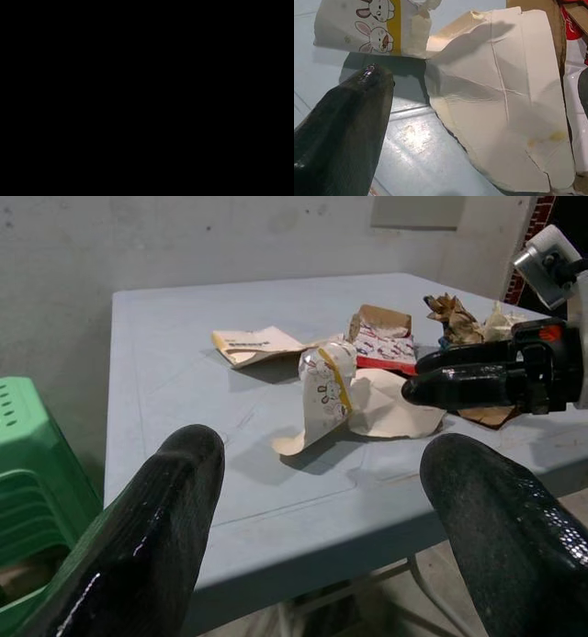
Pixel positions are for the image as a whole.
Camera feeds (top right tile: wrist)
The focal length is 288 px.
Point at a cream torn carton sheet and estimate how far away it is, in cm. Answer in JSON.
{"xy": [505, 84], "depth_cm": 13.7}
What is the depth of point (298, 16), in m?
0.233
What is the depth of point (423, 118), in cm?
15.9
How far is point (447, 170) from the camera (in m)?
0.139
